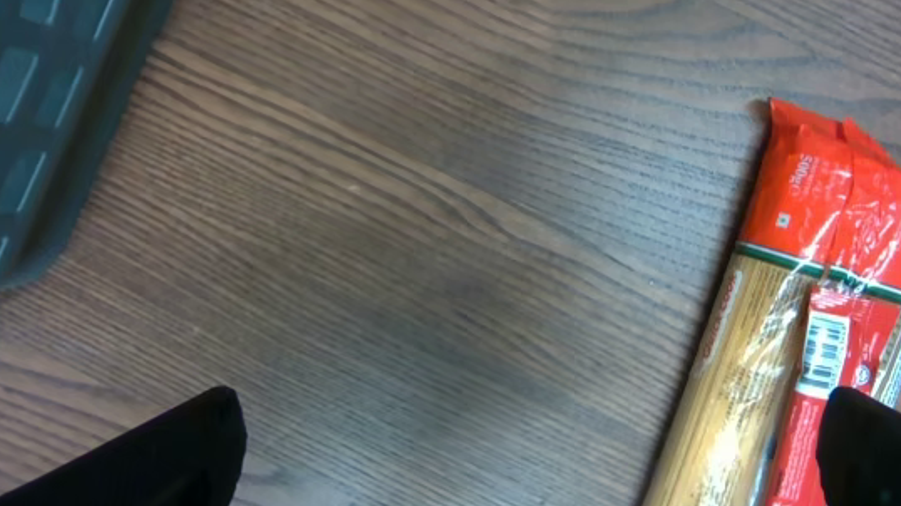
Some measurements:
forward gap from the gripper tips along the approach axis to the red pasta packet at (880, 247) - 11.8cm
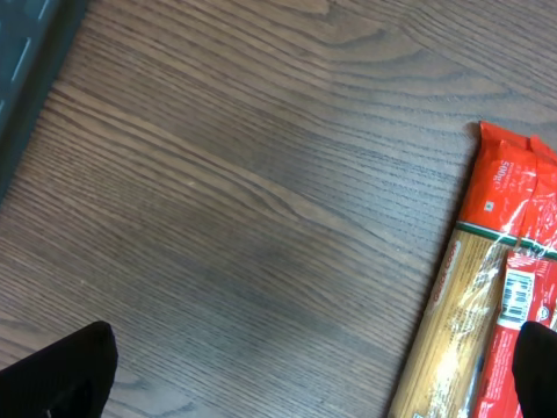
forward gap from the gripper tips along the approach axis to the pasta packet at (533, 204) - 12.5cm
